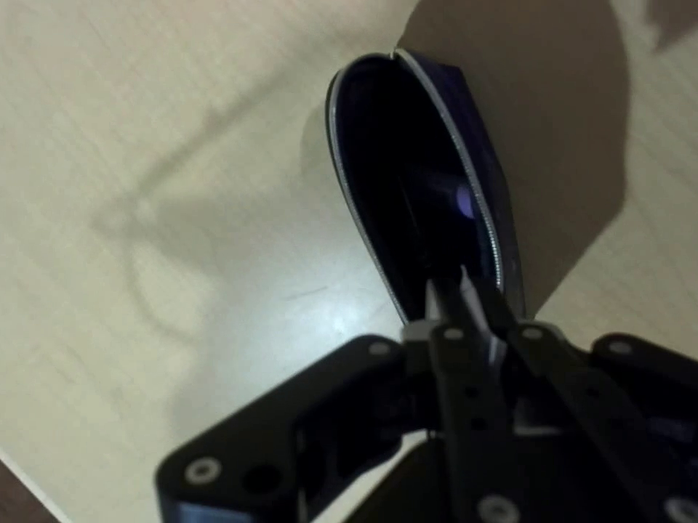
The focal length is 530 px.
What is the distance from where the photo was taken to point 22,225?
447 millimetres

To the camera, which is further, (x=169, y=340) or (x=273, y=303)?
(x=169, y=340)

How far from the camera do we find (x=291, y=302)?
0.394 metres

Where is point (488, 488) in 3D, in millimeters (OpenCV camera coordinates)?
(19, 31, 72)

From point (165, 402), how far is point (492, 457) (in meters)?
0.436

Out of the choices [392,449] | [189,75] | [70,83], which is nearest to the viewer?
[392,449]

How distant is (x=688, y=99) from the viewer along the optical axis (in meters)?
0.277

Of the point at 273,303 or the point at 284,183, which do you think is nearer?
the point at 284,183

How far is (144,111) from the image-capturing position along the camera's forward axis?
1.245ft

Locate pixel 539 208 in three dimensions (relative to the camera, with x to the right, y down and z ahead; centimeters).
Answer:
(11.5, -3.2, 31.8)

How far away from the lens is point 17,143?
0.422 metres

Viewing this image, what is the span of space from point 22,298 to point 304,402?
463 mm

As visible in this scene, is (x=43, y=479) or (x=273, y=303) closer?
(x=273, y=303)

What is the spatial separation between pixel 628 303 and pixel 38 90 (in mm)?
432

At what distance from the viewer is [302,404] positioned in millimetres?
101

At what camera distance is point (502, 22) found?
29.4 centimetres

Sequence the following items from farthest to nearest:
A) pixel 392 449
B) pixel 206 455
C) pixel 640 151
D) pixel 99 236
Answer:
pixel 99 236 → pixel 640 151 → pixel 392 449 → pixel 206 455

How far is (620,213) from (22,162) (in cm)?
43.1

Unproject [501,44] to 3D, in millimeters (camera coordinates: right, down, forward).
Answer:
(86, -122, 297)

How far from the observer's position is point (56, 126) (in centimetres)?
40.5

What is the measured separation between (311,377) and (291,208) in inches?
10.55

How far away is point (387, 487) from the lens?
0.085 meters

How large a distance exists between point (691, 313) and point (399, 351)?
266 millimetres
